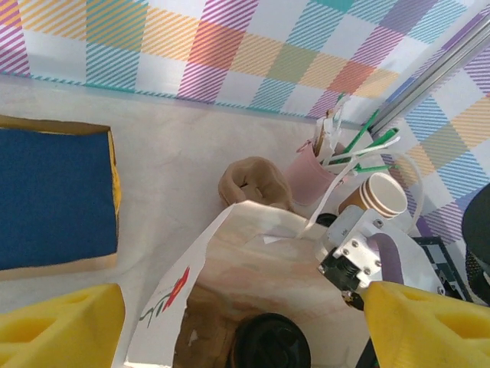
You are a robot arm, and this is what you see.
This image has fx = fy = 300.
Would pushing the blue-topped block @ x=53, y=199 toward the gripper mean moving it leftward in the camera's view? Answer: no
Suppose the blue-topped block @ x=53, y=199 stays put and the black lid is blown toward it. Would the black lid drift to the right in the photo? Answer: no
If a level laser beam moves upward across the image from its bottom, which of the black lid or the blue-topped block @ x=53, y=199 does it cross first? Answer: the black lid
